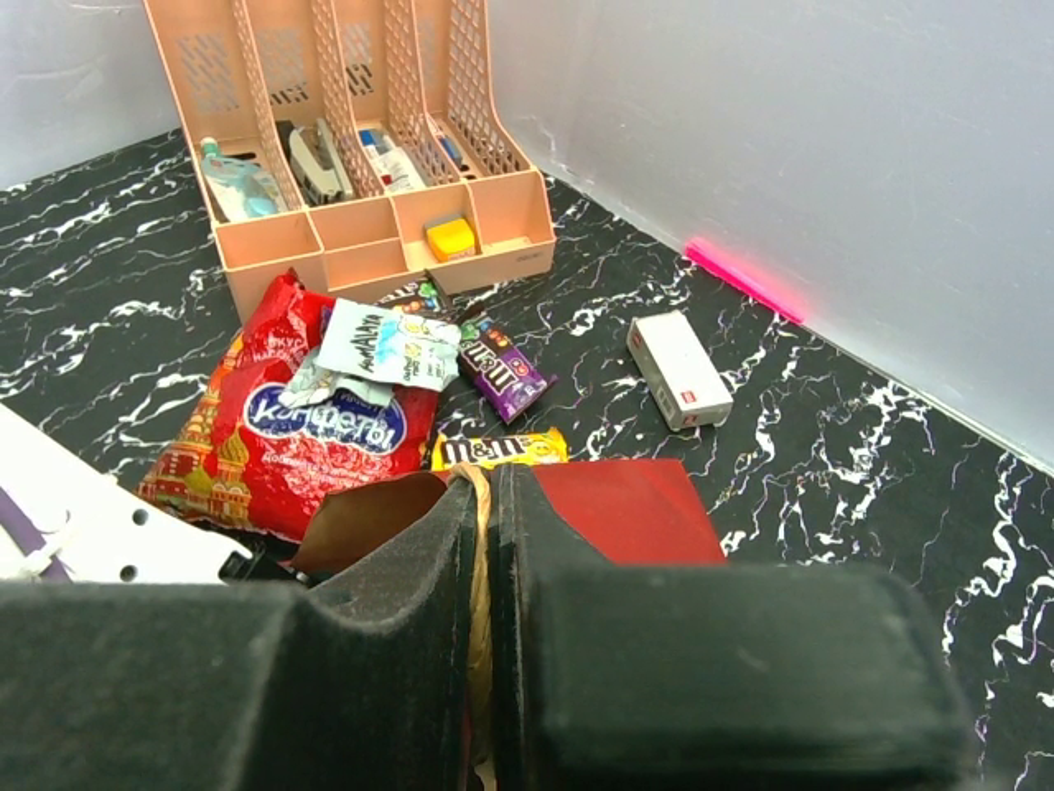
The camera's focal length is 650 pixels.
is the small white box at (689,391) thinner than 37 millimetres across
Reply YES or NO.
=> NO
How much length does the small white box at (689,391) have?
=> 11.9 centimetres.
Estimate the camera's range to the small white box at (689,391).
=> Roughly 58.6 centimetres from the viewpoint.
